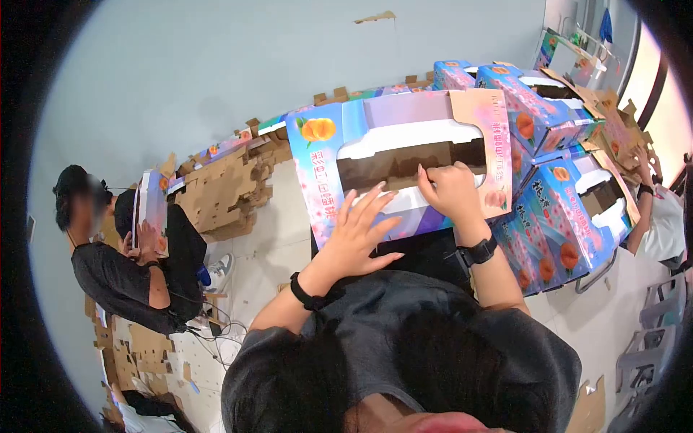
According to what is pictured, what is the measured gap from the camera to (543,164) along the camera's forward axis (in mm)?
346

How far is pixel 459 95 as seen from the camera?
0.30m

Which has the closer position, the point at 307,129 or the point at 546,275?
the point at 307,129

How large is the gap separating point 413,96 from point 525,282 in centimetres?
54.2

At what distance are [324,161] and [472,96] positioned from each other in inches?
10.89

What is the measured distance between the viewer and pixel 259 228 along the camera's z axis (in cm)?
118.1

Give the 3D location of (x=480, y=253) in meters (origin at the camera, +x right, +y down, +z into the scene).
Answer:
(0.195, 0.065, 0.331)

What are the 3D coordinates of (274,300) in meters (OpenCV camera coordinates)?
(-0.159, 0.154, 0.349)

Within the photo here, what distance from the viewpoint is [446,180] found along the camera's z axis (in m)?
0.33

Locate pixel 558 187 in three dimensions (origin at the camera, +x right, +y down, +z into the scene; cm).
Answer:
(39.8, -5.5, 32.0)

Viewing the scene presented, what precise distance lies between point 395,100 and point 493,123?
186 millimetres

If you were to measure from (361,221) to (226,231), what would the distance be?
1.18 m

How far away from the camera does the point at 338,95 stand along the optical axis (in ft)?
4.15

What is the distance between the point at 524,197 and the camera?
0.43 m

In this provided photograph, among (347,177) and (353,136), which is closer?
(353,136)

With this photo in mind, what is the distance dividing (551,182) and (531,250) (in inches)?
7.76

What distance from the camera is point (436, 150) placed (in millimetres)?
436

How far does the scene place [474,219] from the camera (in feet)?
1.09

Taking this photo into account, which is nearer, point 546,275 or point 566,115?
point 566,115

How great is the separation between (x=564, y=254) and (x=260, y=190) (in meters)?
1.45

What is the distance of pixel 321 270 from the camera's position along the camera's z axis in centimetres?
32.9
